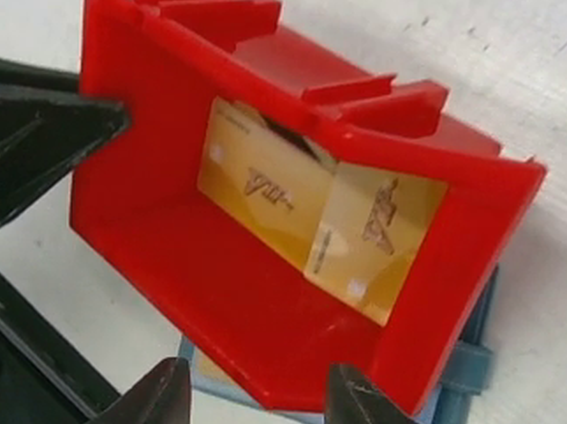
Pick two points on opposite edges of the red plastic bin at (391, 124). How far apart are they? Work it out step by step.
Real size ≈ 12.7 cm
Edges: (183, 329), (330, 53)
Size in the image = √((330 - 183)² + (329 - 53)²) = 313 px
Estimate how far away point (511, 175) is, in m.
0.21
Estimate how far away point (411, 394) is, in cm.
27.1
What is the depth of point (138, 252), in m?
0.32
